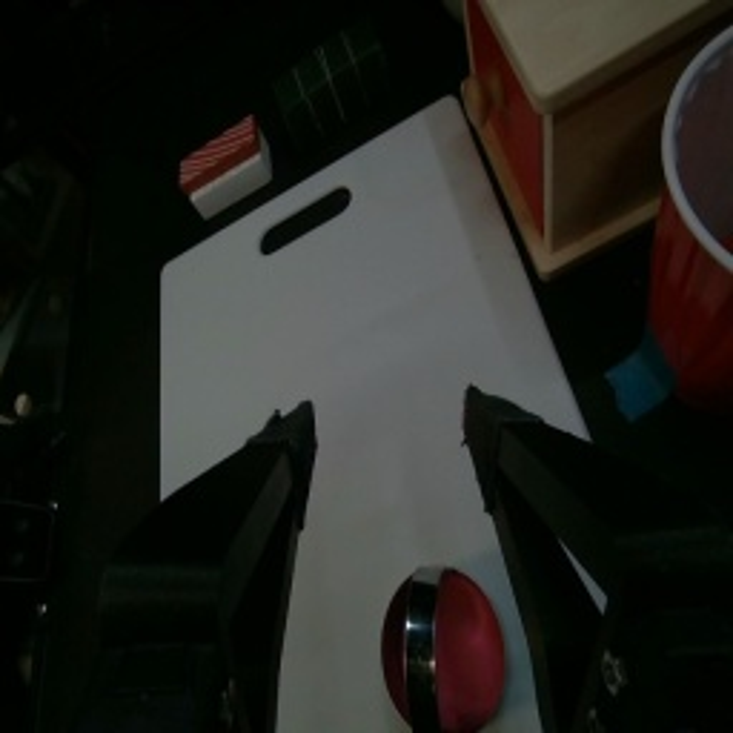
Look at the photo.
Point to a white plastic cutting board, then give the depth in centimeters. -> <345, 319>, 31.5 cm
Tell me the distance from the viewpoint to the spot at <110, 622>. In centimeters, please. -> 7.0 cm
